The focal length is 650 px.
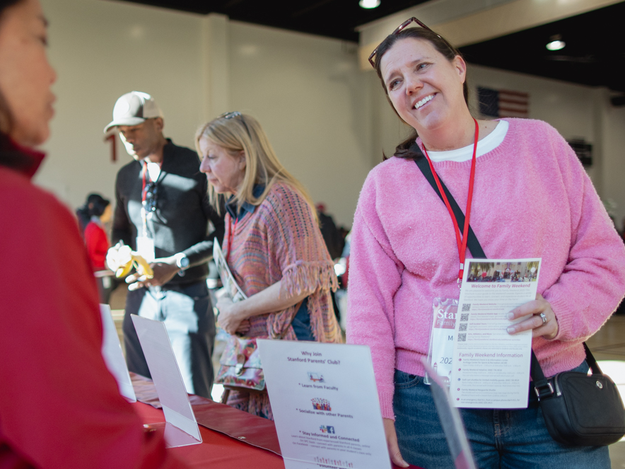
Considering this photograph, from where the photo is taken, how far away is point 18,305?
0.49 meters

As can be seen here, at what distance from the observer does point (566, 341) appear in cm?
139

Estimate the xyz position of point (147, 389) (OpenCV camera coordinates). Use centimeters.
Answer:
(-53, 50, 204)

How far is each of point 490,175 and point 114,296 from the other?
34.4ft

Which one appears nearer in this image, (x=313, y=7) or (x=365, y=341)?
(x=365, y=341)

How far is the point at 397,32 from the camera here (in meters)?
1.55

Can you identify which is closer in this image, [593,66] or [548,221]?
[548,221]

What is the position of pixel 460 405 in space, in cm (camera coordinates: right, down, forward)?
(29, 34, 130)

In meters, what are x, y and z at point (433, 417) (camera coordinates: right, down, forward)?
(0.25, 0.39, 1.39)

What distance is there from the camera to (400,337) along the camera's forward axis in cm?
145

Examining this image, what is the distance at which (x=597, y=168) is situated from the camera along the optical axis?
55.9ft

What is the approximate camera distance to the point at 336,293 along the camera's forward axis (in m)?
7.07

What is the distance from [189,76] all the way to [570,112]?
32.5ft

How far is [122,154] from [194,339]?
8155mm

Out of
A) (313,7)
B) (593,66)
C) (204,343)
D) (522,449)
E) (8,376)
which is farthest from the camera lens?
(593,66)

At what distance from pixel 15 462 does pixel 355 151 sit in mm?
12837

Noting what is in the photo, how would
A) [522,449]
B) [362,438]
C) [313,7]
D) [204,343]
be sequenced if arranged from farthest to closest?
[313,7] → [204,343] → [522,449] → [362,438]

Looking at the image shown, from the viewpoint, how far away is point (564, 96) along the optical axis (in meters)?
16.5

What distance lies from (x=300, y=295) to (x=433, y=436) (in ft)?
2.15

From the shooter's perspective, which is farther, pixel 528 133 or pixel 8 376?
pixel 528 133

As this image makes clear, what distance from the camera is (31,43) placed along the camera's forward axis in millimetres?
616

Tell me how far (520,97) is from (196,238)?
1348 cm

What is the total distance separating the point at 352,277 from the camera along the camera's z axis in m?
1.51
